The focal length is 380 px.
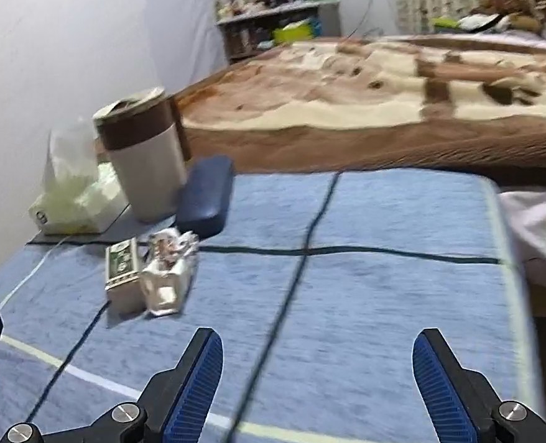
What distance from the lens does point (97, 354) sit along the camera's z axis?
0.855 feet

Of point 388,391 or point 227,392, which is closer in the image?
point 388,391

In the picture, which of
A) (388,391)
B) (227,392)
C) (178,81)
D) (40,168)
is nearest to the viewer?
(388,391)

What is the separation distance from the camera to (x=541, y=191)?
40.4cm

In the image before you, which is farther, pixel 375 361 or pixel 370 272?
pixel 370 272

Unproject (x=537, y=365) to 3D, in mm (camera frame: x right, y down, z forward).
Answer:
(156, 85, 177)

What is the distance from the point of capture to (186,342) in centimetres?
25.4

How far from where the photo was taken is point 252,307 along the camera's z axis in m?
0.27

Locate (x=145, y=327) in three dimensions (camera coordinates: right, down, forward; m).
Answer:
(-0.099, 0.079, 0.274)

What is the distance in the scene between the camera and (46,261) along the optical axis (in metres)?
0.40

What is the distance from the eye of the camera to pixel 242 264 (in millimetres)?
313

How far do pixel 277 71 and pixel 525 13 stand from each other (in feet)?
5.88

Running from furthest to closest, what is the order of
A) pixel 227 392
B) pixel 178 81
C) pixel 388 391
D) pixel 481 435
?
pixel 178 81
pixel 227 392
pixel 388 391
pixel 481 435

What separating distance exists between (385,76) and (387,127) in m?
0.37

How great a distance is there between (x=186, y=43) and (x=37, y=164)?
1160mm

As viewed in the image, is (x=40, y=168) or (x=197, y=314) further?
(x=40, y=168)

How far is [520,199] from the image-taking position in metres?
0.40

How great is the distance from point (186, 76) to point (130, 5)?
562 mm

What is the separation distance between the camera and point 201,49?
214.2cm

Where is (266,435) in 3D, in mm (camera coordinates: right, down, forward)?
(-6, 114, 183)

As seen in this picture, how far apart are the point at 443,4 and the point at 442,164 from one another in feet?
7.28

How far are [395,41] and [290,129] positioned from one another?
936 mm

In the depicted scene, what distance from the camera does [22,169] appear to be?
1.21 meters
